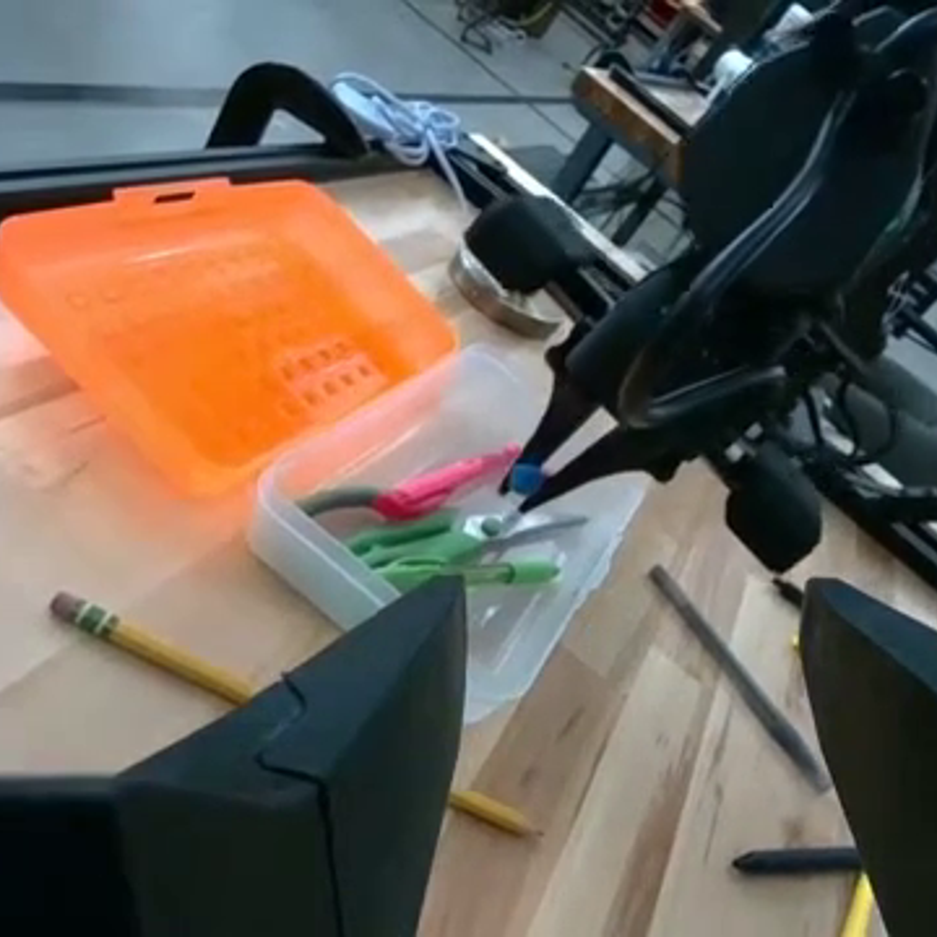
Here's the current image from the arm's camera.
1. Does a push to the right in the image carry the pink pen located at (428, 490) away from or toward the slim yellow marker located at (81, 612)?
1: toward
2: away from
2
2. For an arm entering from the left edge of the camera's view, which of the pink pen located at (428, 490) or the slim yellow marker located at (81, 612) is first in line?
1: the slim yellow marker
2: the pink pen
1
